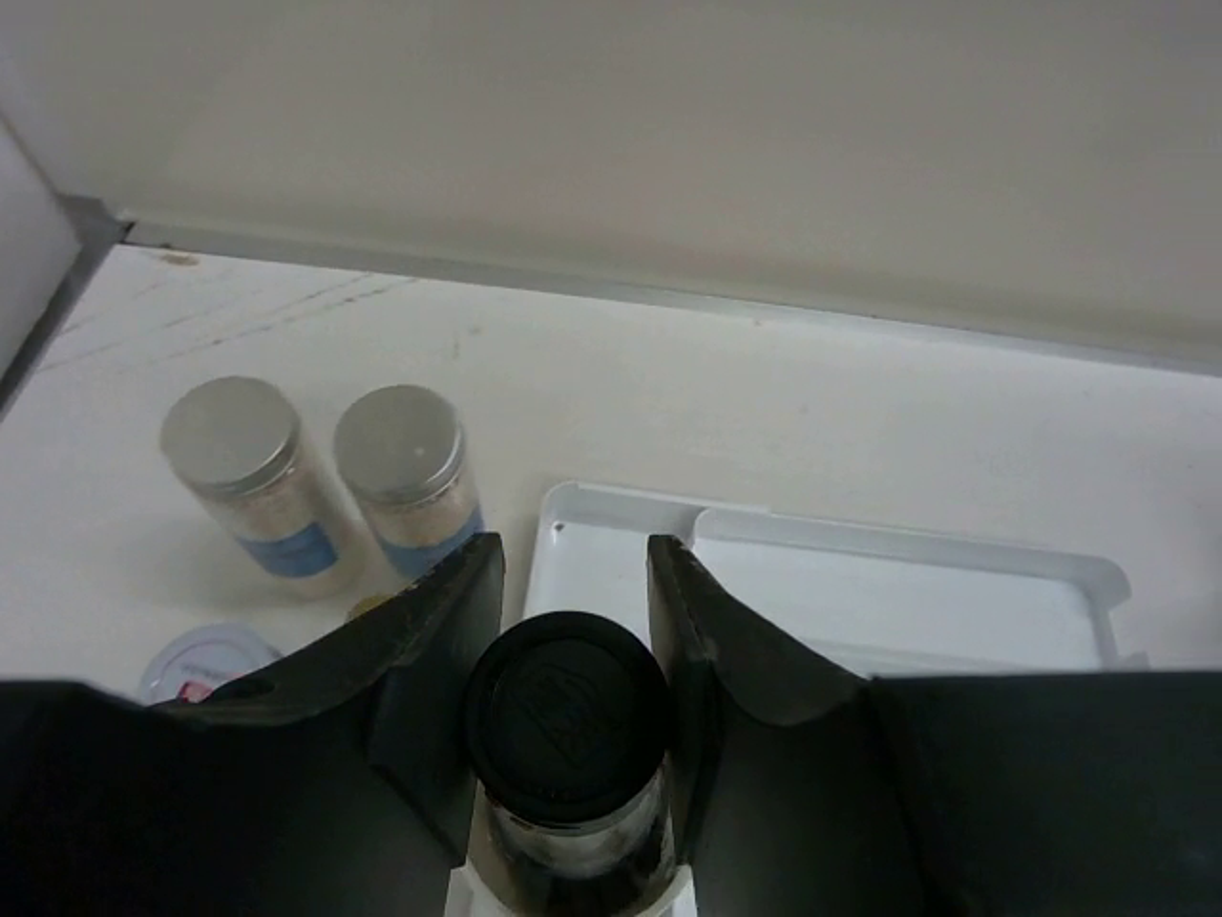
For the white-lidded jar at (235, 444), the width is 5.7 centimeters.
